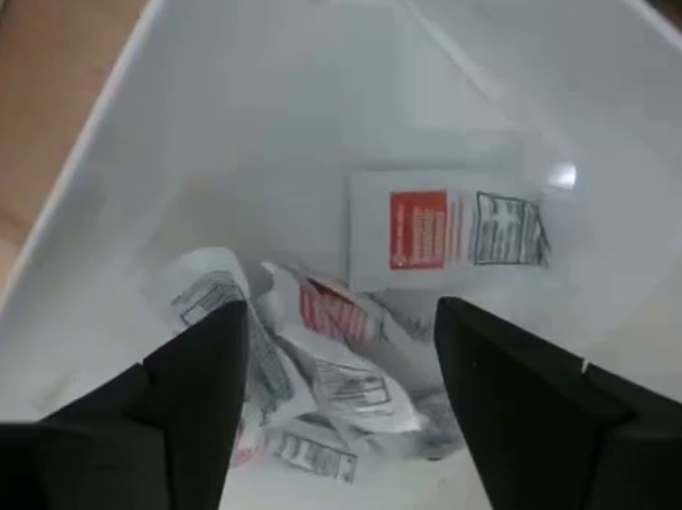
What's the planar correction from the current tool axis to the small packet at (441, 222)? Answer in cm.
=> Right by 2.9 centimetres, then up by 0.9 centimetres.
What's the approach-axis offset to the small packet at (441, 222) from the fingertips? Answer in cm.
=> 3.4 centimetres.
